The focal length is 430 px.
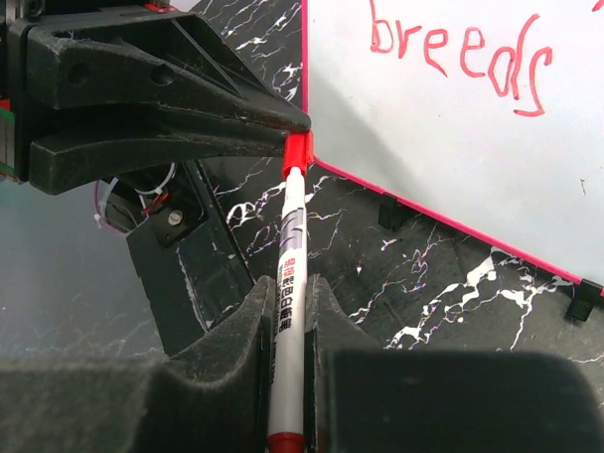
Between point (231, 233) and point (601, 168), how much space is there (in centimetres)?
34.1

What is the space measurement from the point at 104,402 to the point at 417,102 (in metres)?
0.312

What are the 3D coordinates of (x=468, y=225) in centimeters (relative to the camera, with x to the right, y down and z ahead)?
(12.8, -0.1, 32.6)

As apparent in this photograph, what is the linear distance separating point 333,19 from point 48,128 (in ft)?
0.774

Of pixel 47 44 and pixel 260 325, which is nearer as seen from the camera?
pixel 260 325

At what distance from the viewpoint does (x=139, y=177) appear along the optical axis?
1.667 ft

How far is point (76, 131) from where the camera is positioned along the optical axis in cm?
16.9

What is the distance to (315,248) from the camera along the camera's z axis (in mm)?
417

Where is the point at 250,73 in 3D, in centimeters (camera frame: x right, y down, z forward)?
(-2.5, -7.7, 21.9)

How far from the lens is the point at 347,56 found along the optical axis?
33.4 cm

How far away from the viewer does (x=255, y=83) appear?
0.218m

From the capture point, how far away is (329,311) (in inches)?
4.14

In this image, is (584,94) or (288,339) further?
(584,94)

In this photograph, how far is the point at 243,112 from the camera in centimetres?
19.6

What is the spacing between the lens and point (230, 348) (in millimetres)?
83

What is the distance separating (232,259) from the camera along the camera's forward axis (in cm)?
46.0

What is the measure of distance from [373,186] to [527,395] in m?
0.353

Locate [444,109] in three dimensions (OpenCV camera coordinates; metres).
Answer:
(0.099, -0.081, 0.297)

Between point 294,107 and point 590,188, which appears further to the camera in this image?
point 590,188

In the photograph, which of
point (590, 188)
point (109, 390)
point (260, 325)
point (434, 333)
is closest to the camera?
point (109, 390)

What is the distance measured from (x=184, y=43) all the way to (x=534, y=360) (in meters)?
0.202

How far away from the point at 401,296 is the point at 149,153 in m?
0.247

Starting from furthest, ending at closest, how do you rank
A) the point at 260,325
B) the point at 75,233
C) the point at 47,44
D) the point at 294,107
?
the point at 75,233, the point at 294,107, the point at 47,44, the point at 260,325
